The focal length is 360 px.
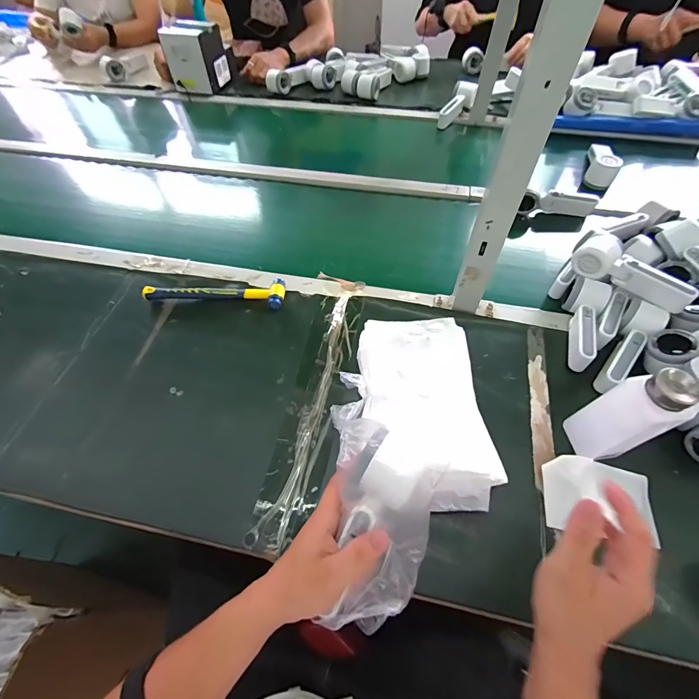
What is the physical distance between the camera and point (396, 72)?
1110 millimetres

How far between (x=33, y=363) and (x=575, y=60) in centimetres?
81.3

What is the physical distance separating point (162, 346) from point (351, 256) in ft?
1.24

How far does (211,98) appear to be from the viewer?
110.9cm

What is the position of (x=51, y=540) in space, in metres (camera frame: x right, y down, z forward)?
(-0.901, 0.576, 1.092)

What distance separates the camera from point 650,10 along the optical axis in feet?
3.65

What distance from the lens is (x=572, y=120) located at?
3.045ft

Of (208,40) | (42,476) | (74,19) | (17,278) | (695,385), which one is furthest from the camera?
(74,19)

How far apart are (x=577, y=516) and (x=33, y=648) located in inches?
28.22

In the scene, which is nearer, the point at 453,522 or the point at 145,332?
the point at 453,522

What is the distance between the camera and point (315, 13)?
1.22 m

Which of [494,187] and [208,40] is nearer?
[494,187]

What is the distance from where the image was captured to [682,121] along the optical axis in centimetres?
86.0

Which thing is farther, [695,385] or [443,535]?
[443,535]

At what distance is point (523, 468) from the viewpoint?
47.2 cm

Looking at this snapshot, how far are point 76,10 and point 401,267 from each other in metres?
1.68

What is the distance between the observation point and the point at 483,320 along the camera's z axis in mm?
600

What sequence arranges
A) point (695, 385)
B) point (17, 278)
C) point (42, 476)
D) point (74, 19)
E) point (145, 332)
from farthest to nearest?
1. point (74, 19)
2. point (17, 278)
3. point (145, 332)
4. point (42, 476)
5. point (695, 385)

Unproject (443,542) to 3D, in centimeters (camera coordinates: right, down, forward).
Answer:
(11.2, 22.9, 42.9)

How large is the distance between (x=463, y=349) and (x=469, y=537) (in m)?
0.24

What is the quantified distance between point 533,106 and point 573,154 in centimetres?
83.6

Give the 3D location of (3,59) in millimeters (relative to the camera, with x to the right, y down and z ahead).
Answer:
(-1192, -1000, 1249)

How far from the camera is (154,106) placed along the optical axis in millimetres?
1495
